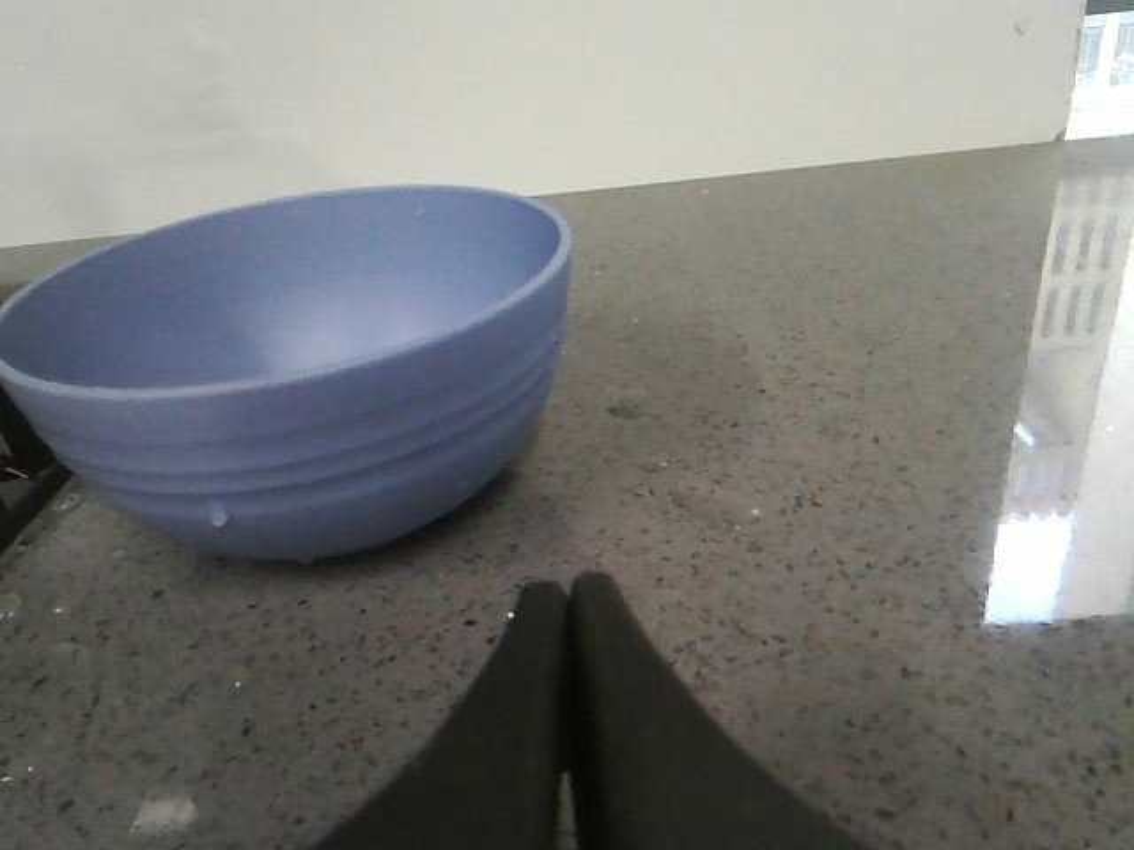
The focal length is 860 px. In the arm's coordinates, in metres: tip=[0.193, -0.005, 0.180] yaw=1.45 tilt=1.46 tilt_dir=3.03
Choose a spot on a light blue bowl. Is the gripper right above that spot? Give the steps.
Light blue bowl: at (293, 376)
Where the gripper would land: below the picture
Offset right in the picture ≈ -0.053 m
Offset up in the picture ≈ 0.066 m
Picture right, in the arm's axes = (cos(yaw), sin(yaw)) = (cos(1.45), sin(1.45)) = (0.121, 0.993)
Picture up, in the arm's axes = (-sin(yaw), cos(yaw)) = (-0.993, 0.121)
Move = offset right × picture right + offset up × picture up = -0.053 × (0.121, 0.993) + 0.066 × (-0.993, 0.121) = (-0.072, -0.045) m
New position = tip + move = (0.193, -0.005) + (-0.072, -0.045) = (0.121, -0.050) m
Length of the move = √((-0.072)² + (-0.045)²) = 0.085 m
Lined up (within 0.02 m)? 0.085 ≥ 0.02, so no
